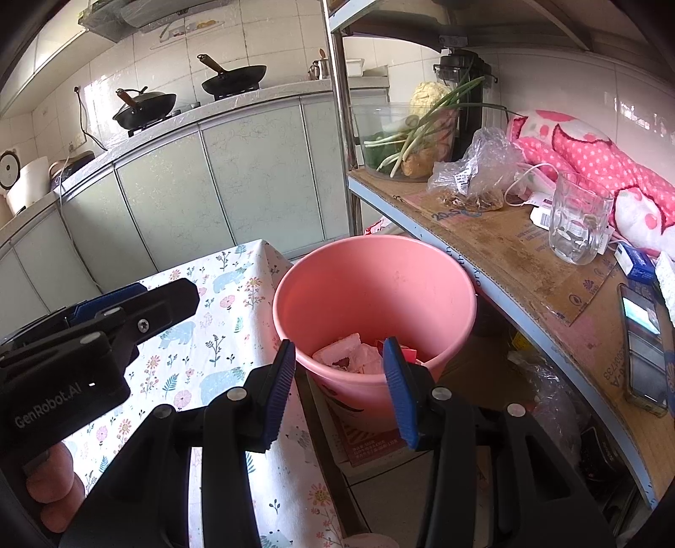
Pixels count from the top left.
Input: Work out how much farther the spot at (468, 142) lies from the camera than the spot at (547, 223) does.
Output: Approximately 0.167 m.
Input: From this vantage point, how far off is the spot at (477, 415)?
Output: Approximately 0.069 m.
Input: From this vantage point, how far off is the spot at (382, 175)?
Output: Approximately 0.473 m.
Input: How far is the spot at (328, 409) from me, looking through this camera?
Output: Approximately 0.407 m.
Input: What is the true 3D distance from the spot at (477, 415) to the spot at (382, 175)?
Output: Approximately 0.474 m.
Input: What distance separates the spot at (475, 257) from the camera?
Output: Approximately 0.266 m.
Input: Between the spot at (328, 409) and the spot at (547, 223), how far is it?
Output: Approximately 0.452 m.
